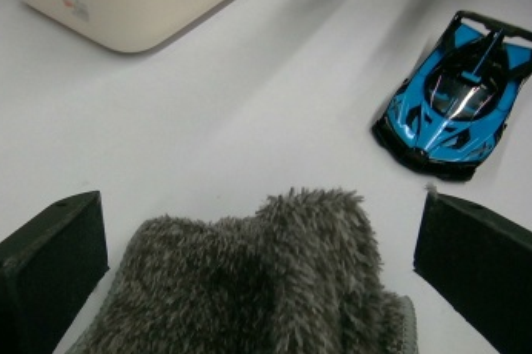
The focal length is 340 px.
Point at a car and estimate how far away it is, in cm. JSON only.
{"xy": [440, 125], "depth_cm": 20.7}
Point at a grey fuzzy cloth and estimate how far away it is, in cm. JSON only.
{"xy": [249, 291], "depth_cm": 12.2}
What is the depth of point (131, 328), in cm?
12.2
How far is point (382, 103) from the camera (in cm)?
24.7
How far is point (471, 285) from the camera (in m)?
0.077
